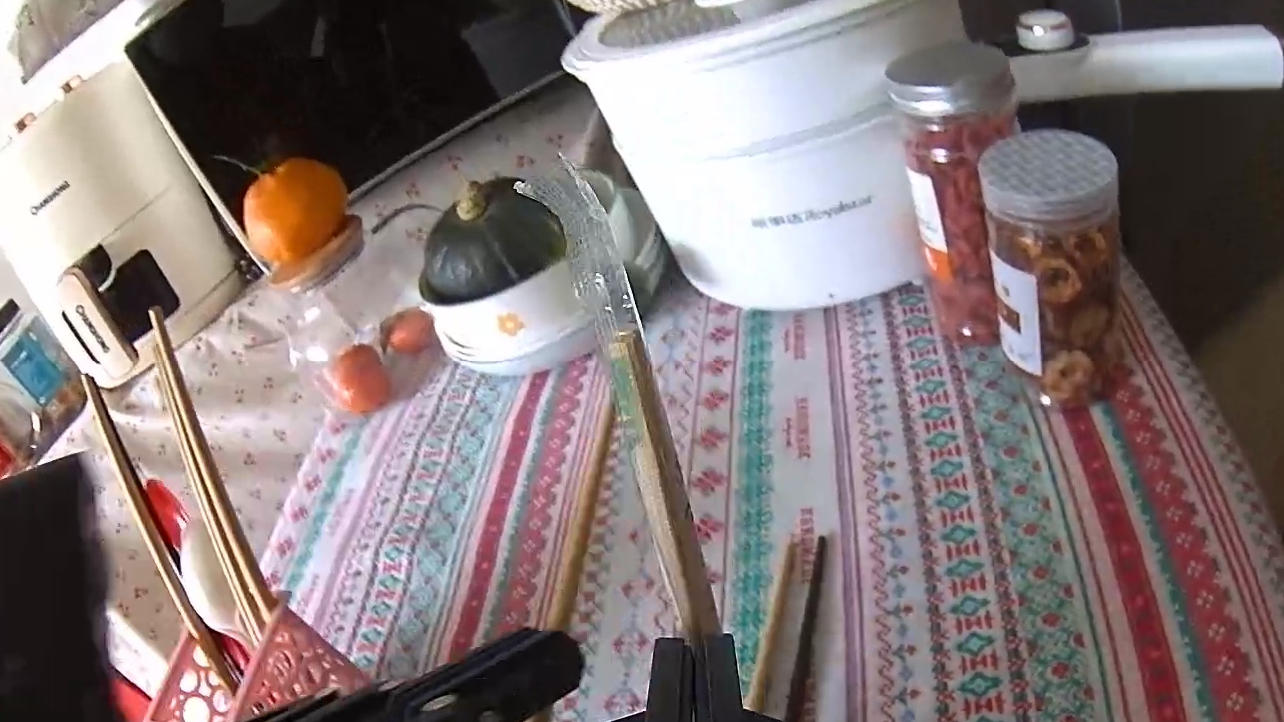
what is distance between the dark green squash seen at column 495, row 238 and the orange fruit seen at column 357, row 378 Around 17.8 centimetres.
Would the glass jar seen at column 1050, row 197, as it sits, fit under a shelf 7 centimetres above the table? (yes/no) No.
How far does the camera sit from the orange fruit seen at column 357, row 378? Close to 53.1 centimetres.
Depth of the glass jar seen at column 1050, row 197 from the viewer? 24.8 centimetres, roughly.
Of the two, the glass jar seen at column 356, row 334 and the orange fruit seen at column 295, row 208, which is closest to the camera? the orange fruit
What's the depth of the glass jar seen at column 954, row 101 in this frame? Roughly 27.8 centimetres.
